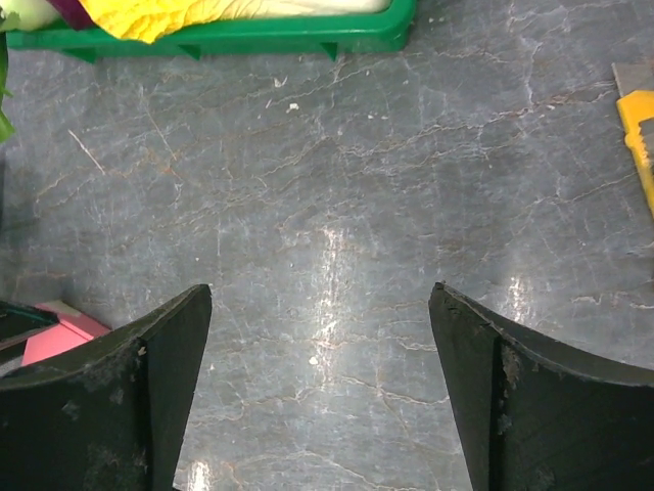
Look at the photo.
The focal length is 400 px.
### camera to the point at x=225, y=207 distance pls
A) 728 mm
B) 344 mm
B) 344 mm

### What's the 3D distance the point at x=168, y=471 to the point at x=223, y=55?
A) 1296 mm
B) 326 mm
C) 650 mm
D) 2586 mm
B) 326 mm

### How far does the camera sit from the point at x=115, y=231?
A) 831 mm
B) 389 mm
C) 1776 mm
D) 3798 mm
B) 389 mm

